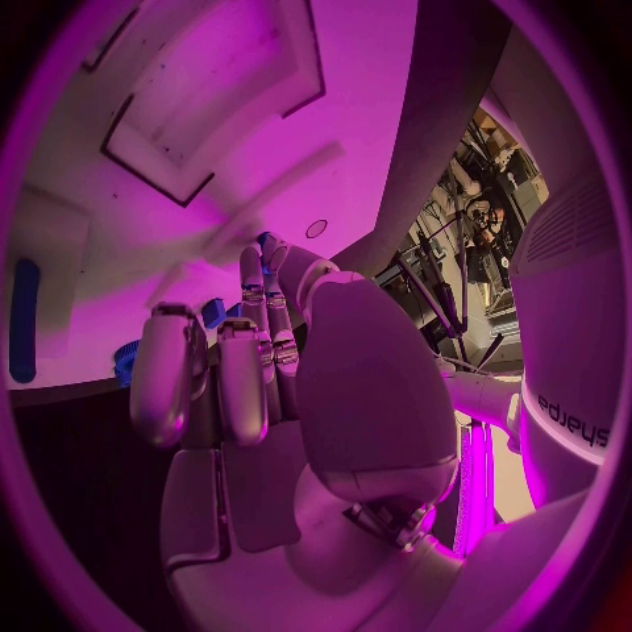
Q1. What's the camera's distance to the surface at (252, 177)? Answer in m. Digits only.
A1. 0.083

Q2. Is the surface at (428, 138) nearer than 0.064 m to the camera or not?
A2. no

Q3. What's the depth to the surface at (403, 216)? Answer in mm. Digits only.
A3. 265

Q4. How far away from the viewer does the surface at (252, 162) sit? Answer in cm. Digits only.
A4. 7.5

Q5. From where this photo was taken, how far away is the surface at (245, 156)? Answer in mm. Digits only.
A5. 69

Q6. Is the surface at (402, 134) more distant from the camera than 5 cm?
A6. yes

